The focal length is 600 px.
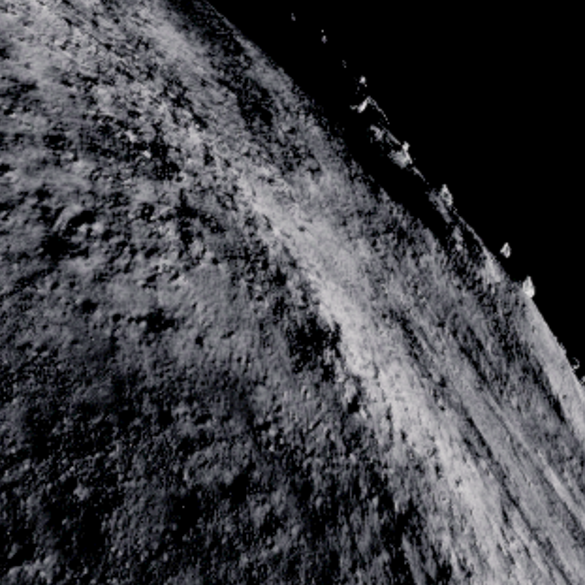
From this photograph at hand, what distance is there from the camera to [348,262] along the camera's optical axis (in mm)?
46570

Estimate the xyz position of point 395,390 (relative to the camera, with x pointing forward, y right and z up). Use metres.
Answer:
(28.73, 4.81, -4.79)

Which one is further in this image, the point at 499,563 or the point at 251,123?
the point at 251,123

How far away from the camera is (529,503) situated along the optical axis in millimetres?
38090

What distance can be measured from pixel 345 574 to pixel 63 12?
26766 millimetres

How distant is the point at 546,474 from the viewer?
168 ft

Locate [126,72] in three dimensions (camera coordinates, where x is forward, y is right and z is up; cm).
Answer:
(3019, -808, 1031)

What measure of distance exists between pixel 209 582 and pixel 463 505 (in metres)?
16.0

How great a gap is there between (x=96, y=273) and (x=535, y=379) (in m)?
71.6

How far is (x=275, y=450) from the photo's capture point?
14712 mm

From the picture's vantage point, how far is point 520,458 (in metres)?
46.7

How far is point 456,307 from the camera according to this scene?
2724 inches

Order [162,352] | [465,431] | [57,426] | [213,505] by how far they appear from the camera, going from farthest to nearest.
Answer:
[465,431] → [162,352] → [213,505] → [57,426]

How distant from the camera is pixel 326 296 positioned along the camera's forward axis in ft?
103

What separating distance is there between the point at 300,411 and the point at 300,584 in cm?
631

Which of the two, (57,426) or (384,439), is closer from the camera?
(57,426)

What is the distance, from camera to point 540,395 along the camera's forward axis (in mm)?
72837

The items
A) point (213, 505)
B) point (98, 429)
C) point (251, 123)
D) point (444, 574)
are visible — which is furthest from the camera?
point (251, 123)

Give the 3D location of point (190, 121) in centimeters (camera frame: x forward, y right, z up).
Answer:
(3534, -586, 933)

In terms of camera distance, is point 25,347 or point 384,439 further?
point 384,439

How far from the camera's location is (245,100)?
5974 cm

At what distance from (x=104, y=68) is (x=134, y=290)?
15.8 m

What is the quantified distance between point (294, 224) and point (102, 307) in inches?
1049
